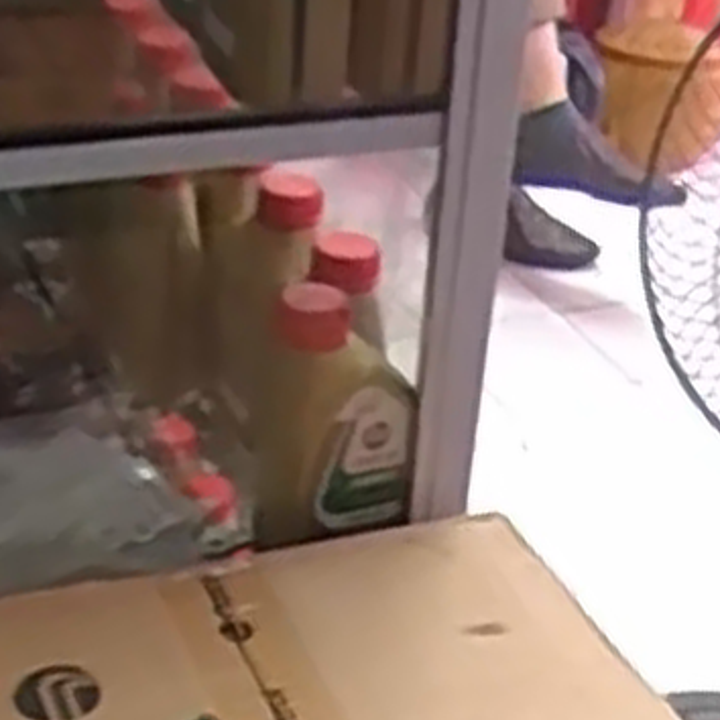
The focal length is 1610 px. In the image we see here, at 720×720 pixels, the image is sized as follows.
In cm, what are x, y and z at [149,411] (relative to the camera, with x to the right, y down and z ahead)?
(-15.7, 3.9, 120.8)

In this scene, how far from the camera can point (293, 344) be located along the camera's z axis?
97.1cm

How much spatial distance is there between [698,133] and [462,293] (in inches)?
58.48

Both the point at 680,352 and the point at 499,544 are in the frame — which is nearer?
the point at 499,544

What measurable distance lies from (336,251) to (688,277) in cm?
24.6

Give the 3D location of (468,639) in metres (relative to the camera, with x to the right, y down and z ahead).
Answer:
(0.061, 0.157, 0.902)

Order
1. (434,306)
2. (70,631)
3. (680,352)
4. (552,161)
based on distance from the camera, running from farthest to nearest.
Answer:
(552,161) > (680,352) > (434,306) > (70,631)

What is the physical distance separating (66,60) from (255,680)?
0.336m

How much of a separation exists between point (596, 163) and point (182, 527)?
63.31 inches

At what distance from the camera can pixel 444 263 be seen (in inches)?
37.33

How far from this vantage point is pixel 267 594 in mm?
924

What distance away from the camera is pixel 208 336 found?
119.9cm

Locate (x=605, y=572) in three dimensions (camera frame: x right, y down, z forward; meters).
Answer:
(0.304, 0.264, 1.991)

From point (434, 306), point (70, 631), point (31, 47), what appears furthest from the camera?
point (434, 306)

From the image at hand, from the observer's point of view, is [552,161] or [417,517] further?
[552,161]

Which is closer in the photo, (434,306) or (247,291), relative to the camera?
(434,306)

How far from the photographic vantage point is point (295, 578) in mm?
940

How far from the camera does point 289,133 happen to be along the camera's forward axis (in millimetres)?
876

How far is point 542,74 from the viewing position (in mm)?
2252

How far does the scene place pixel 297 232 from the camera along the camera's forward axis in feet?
3.730

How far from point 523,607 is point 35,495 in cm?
31.2

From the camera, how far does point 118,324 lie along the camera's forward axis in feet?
4.162

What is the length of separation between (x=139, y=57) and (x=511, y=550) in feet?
1.801
